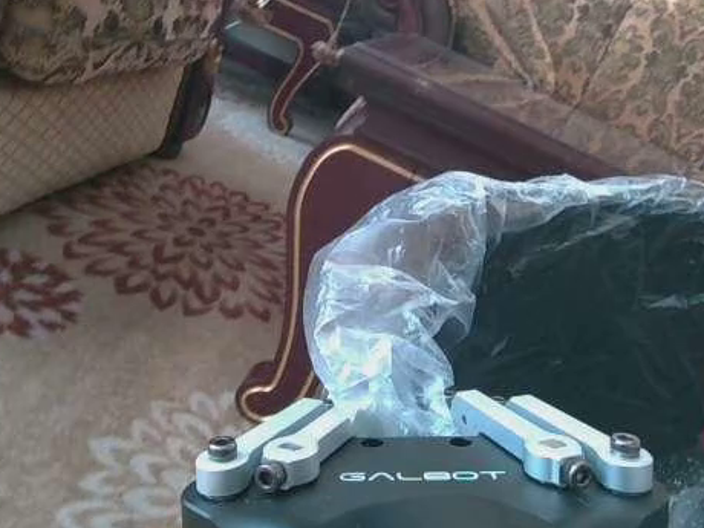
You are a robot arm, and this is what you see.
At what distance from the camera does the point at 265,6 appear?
The point at 265,6 sits about 1.82 metres away.
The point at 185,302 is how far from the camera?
That's 1.00 metres.
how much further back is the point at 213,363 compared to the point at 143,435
0.16 metres, approximately.
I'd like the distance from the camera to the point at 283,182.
The point at 283,182 sits about 1.65 metres away.
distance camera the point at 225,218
Its depth is about 1.32 metres.
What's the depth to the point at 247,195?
About 1.47 metres.
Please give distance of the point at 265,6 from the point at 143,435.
Roughly 1.47 metres.
